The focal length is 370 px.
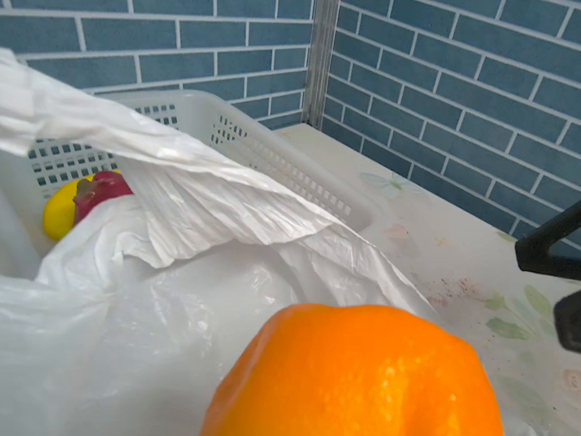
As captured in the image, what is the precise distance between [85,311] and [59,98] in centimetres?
7.1

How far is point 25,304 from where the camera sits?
0.445 feet

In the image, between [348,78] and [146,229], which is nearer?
[146,229]

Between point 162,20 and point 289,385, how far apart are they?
0.584 metres

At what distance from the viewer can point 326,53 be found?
763 millimetres

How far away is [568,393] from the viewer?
1.064 ft

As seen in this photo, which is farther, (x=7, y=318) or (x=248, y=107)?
(x=248, y=107)

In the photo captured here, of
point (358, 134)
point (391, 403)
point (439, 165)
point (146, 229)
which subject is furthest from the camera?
point (358, 134)

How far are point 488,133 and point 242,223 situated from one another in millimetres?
576

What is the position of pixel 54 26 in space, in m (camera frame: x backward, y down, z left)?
(-0.477, -0.201, 0.260)

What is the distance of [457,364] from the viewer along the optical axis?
2.69 inches

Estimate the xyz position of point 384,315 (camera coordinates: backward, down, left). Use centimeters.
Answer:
(-7.5, 2.0, -2.0)

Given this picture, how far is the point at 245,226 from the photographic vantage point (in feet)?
0.485

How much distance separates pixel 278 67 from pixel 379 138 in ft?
0.776

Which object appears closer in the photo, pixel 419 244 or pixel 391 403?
pixel 391 403

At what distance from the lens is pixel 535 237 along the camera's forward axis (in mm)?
152

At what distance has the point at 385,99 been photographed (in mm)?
708

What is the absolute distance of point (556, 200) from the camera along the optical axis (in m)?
0.530

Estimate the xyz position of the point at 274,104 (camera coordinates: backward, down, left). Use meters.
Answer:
(-0.765, -0.210, 0.025)

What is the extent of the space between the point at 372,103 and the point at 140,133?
2.196 feet

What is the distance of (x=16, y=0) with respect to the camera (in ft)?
1.467

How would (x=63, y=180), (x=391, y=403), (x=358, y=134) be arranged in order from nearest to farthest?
(x=391, y=403), (x=63, y=180), (x=358, y=134)

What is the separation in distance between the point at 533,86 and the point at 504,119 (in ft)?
0.198
